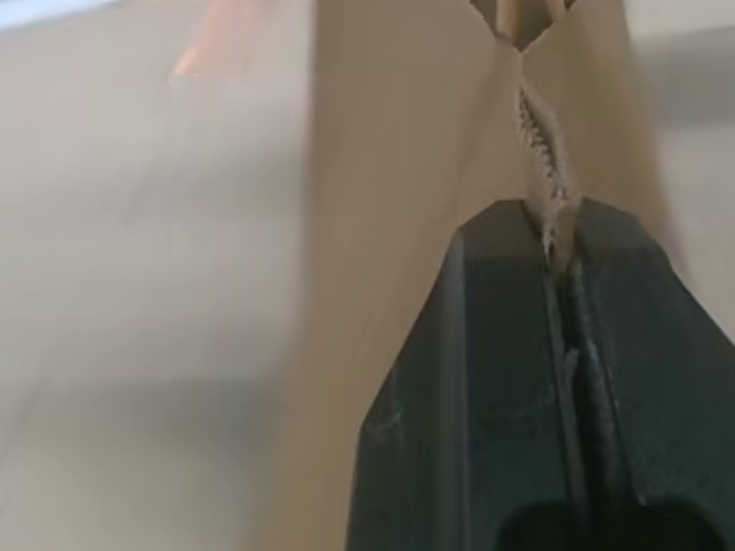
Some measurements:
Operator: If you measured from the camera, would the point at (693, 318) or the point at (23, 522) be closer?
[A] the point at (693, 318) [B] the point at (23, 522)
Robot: A
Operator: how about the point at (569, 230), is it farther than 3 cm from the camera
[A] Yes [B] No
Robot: A
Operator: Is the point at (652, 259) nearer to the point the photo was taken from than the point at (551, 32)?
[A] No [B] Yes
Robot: B
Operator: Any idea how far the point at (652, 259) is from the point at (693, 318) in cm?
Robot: 0.7 cm.
